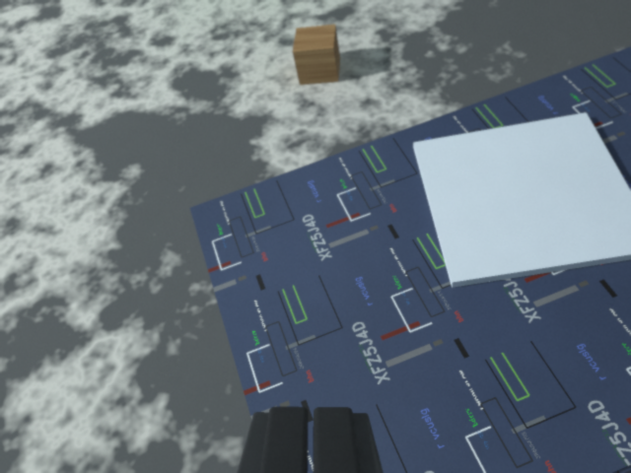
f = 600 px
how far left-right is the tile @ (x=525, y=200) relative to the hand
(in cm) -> 8.0 cm right
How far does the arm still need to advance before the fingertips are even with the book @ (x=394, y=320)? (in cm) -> 8.2 cm
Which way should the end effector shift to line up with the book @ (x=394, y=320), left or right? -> right
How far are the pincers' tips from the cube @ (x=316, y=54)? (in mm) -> 215 mm
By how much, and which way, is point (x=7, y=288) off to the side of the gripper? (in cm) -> 12.9 cm left
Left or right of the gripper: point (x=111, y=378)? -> left
